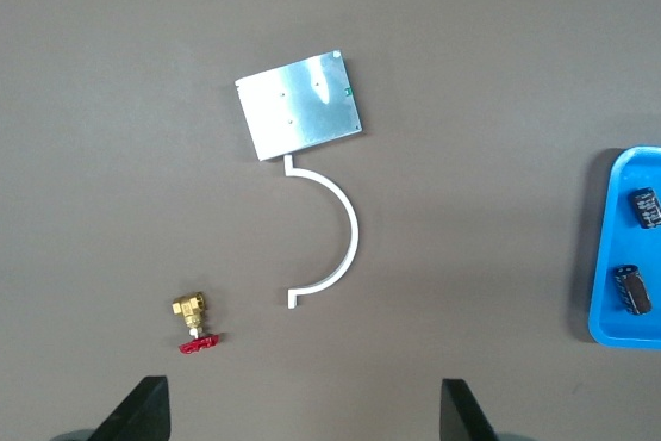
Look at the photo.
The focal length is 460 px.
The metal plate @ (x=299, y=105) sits 55.1 centimetres from the camera.
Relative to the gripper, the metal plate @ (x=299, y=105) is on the left.
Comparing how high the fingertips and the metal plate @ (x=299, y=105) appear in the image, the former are lower.
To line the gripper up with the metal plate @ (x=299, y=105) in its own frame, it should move 3.1 centimetres to the left and 17.5 centimetres up.
